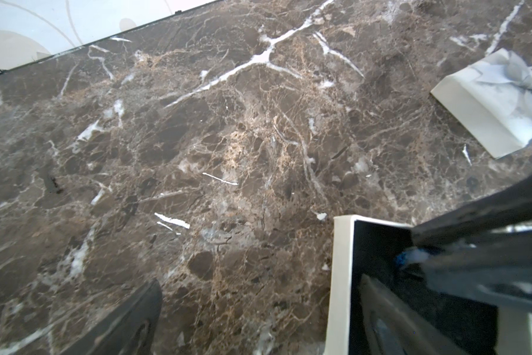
[request] Should the arm shift up or down, in the image from its camera, to be aimed at the white bow box at (494, 95)?
[reply] up
[request] Determine whether the white bow box at (494, 95) is positioned to the right of the gripper in the frame. True or false?
[reply] True.
[request] Ignoring left-right and up-down, how far ahead of the fingers along the tool axis is the white bow box at (494, 95) (millimetres)?
[reply] 107
